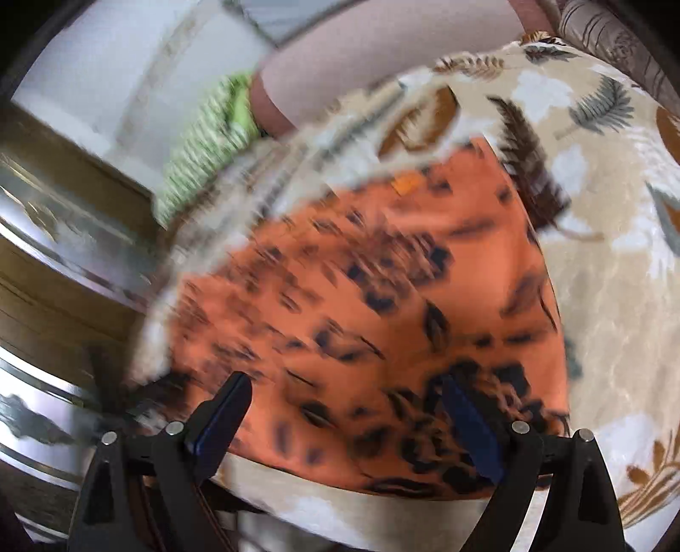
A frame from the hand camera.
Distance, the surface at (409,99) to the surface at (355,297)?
33.1 centimeters.
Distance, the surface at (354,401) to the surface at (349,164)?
29.1 centimeters.
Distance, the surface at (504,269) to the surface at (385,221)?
10.4 centimeters.
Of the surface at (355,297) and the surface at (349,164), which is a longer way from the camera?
The surface at (349,164).
